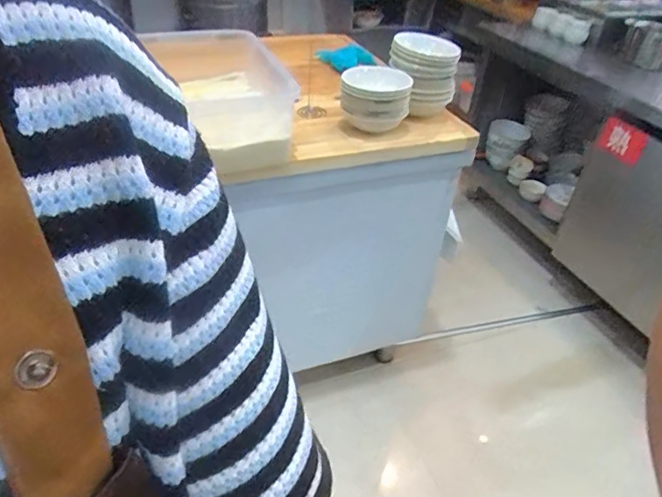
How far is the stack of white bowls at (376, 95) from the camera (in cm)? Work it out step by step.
Edges: (340, 99), (410, 99)
True size ≈ 15.4 cm
Size in the image = 410 - 340 = 70 px
Focal length ≈ 510 px
Depth = focal length * true size / size in the image = 510 * 15.4 / 70 = 112.2 cm
